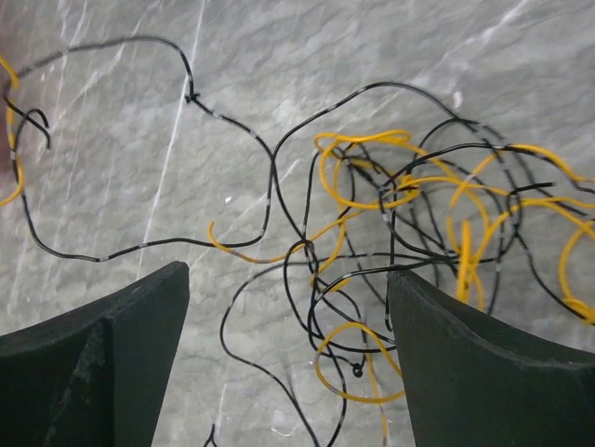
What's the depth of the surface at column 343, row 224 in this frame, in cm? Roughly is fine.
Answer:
21 centimetres
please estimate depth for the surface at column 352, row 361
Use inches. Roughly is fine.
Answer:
8 inches
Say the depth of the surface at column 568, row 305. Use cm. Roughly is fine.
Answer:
17 centimetres
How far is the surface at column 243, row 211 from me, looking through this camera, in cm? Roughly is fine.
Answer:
23 centimetres
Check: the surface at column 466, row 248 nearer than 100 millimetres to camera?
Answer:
no
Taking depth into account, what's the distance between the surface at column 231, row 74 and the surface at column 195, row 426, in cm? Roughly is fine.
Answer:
20 centimetres
